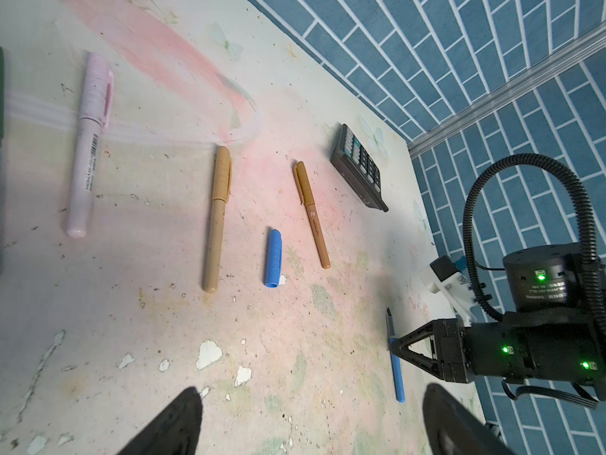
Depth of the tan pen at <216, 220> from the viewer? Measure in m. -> 0.235 meters.
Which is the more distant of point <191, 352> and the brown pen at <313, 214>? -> The brown pen at <313, 214>.
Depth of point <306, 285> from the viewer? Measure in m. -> 0.296 meters.
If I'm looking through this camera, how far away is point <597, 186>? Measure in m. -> 0.518 meters.
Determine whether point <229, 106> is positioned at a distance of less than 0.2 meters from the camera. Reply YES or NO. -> NO.
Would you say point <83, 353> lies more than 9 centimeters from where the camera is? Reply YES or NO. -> YES.
